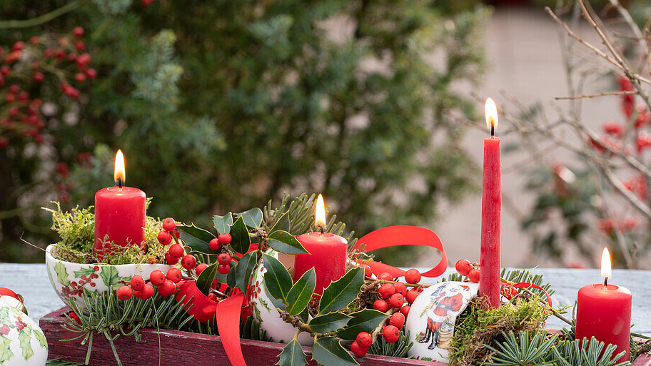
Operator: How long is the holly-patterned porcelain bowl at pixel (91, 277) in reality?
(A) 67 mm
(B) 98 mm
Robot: (B) 98 mm
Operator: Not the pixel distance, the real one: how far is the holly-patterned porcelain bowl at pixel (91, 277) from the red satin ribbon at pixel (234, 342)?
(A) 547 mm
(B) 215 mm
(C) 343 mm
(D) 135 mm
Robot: (D) 135 mm
